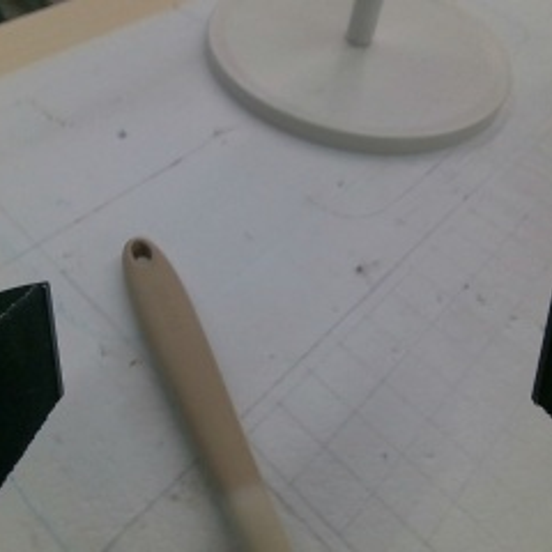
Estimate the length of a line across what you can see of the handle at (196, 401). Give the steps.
Real span ~ 1.9 cm
Edge pixels: (181, 408), (225, 389)
Span in the image = sqrt((225 - 181)**2 + (408 - 389)**2) = 48 px
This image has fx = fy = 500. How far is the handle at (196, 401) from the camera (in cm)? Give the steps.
Depth = focal length * real span / span in the image = 500 * 1.9 / 48 = 19.8 cm
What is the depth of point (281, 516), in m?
0.18
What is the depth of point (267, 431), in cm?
19.5
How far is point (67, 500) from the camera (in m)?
0.17
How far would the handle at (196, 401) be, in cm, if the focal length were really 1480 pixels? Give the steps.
Depth = focal length * real span / span in the image = 1480 * 1.9 / 48 = 58.6 cm
